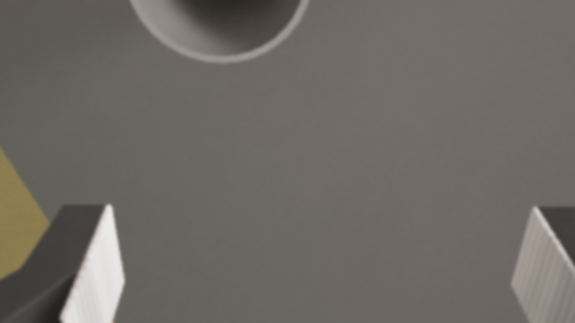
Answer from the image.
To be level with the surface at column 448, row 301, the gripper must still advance 20.9 cm.
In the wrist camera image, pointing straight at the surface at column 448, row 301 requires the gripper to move down.
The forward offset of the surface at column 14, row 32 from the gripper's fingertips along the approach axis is 22.8 cm.
